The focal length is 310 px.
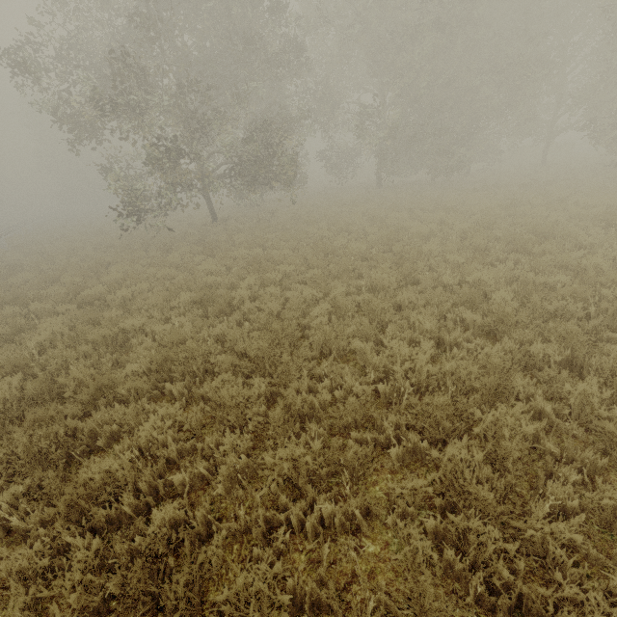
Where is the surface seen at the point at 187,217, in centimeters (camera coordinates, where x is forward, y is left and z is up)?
(2438, 956, 720)

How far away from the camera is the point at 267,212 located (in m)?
20.5

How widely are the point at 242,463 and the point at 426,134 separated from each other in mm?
22403

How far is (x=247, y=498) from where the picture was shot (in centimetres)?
357

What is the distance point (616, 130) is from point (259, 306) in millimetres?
24280

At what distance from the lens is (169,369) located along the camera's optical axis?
5.71 meters

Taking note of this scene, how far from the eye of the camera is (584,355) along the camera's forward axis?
4598 millimetres

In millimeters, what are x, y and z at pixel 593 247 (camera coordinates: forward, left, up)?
(8430, -7784, 1673)

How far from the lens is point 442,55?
62.0ft

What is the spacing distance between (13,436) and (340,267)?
781cm

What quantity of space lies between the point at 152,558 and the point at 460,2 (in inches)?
962

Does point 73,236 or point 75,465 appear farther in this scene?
point 73,236

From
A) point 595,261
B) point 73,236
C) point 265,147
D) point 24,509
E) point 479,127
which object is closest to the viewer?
point 24,509

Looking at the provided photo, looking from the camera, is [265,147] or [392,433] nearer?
[392,433]

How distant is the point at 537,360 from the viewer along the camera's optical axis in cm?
474

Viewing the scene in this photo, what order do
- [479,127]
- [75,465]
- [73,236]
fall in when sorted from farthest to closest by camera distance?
[73,236], [479,127], [75,465]

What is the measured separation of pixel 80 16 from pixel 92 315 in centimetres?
1846

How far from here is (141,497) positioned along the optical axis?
3.45 meters

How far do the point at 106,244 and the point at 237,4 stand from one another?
15047 millimetres

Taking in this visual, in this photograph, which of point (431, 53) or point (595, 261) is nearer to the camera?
point (595, 261)

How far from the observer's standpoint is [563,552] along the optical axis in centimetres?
250

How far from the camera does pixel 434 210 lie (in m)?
15.8

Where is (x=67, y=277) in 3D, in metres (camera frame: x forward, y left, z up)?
(11.61, 9.09, 1.18)
